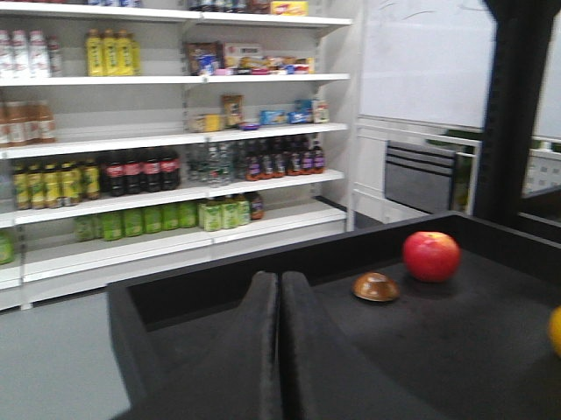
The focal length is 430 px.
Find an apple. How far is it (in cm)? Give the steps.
Location: (431, 253)
Endpoints: (431, 232), (431, 282)
Size in pixels = 282 - 232 = 50 px
True size: about 8.8 cm
Depth = focal length * true size / size in pixels = 430 * 8.8 / 50 = 75.7 cm
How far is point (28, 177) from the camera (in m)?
2.019
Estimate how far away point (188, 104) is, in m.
2.508
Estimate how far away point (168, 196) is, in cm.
229.4
